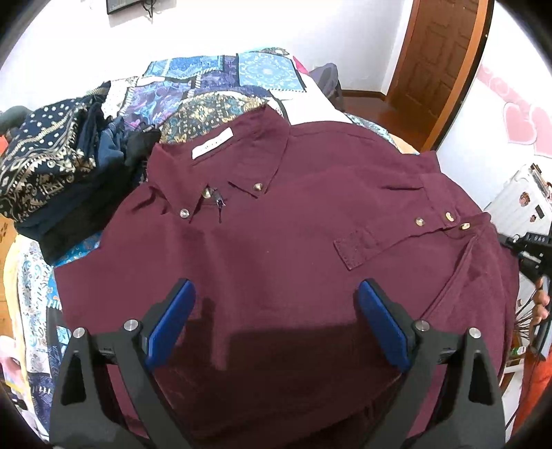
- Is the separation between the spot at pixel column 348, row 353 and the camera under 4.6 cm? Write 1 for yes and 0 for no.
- 0
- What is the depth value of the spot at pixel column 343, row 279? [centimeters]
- 13.4 cm
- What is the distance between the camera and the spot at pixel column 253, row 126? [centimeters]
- 25.3 cm
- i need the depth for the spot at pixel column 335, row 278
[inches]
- 5.4 in
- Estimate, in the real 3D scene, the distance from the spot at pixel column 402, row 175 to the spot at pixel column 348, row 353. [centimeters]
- 19.2 cm
